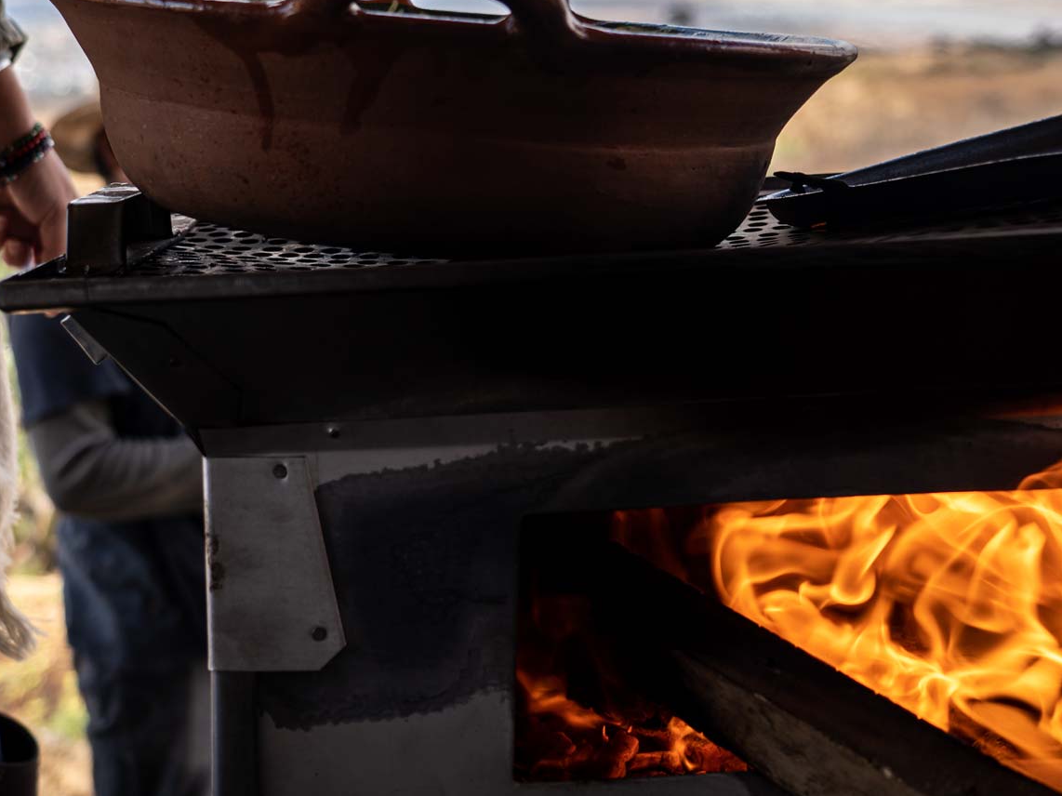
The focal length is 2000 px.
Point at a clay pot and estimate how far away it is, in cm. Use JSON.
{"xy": [434, 110], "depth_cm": 97.6}
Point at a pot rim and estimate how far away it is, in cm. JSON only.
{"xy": [449, 21], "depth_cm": 95.3}
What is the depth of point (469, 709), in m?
1.090
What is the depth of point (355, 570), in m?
1.084
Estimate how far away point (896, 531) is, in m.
1.204
